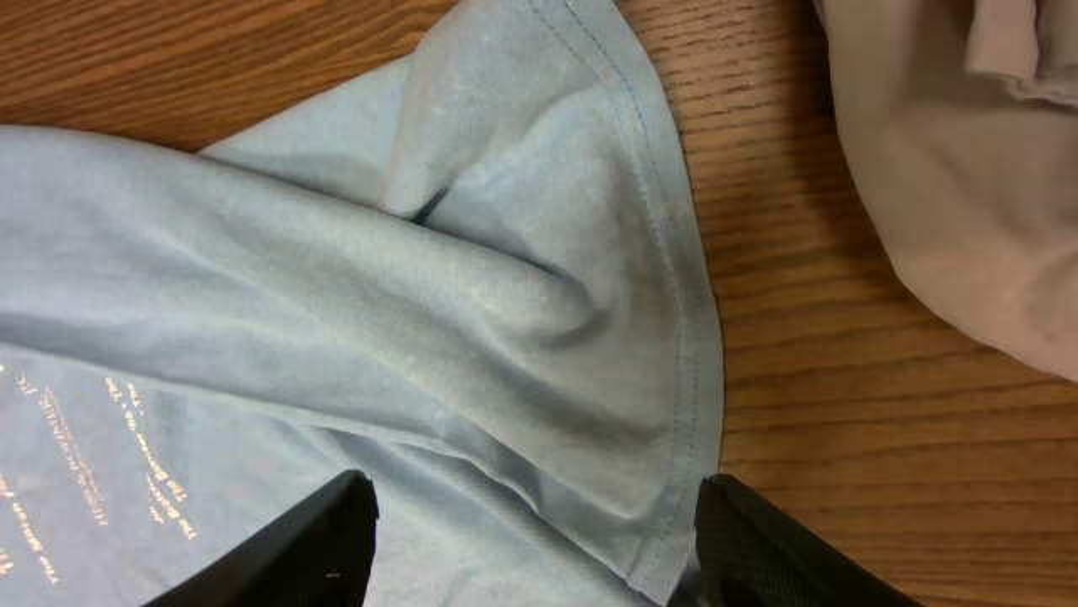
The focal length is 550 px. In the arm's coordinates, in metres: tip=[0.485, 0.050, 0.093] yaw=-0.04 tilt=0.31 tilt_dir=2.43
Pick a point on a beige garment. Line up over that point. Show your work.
Beige garment: pixel (960, 150)
Going straight down, the gripper lands at: (602, 346)
Gap right in the picture: about 0.073 m
Gap up in the picture: about 0.060 m
Picture right, in the arm's axes = (cos(yaw), sin(yaw)) = (cos(-0.04), sin(-0.04)) = (0.999, -0.040)
Picture up, in the arm's axes = (-sin(yaw), cos(yaw)) = (0.040, 0.999)
Move = gap right * picture right + gap up * picture up = 0.073 * (0.999, -0.040) + 0.060 * (0.040, 0.999) = (0.075, 0.057) m
New position = tip + move = (0.485, 0.050) + (0.075, 0.057) = (0.560, 0.107) m
Length of the move = sqrt(0.075^2 + 0.057^2) = 0.094 m
Lined up already (within 0.02 m)? 0.094 >= 0.02, so no
